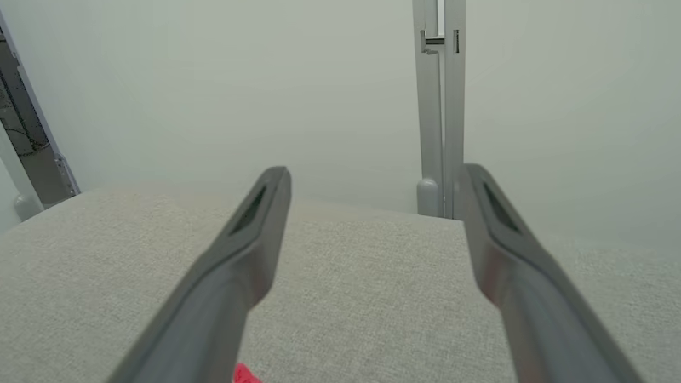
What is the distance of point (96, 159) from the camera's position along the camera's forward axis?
1103 millimetres

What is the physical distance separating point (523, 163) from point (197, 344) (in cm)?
68.2

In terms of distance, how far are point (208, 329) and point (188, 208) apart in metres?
0.467

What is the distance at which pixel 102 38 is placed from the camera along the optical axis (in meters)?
0.887

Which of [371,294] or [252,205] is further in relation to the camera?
[371,294]

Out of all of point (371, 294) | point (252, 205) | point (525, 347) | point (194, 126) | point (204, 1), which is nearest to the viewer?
point (525, 347)

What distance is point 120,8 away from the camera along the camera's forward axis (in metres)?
0.828

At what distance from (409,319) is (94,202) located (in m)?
0.463

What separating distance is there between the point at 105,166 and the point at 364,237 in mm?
939

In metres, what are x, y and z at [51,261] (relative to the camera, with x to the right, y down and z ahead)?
(-0.300, 0.072, 0.451)

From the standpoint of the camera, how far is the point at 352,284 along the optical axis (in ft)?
1.173

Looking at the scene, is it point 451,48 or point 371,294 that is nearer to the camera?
point 371,294

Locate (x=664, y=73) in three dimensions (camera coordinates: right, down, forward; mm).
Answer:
(431, -156, 526)

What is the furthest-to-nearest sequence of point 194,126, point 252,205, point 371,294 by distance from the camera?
point 194,126
point 371,294
point 252,205

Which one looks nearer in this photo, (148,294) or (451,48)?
(148,294)

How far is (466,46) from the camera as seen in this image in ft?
1.999

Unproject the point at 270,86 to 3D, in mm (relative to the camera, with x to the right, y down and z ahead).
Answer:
(-134, -199, 782)

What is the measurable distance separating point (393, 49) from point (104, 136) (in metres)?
0.779

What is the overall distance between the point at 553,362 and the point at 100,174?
125.6 cm

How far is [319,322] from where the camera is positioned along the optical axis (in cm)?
32.5

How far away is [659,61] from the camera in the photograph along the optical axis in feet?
1.713

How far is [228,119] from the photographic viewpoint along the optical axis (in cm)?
86.6

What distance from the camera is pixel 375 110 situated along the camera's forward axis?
72.4 centimetres
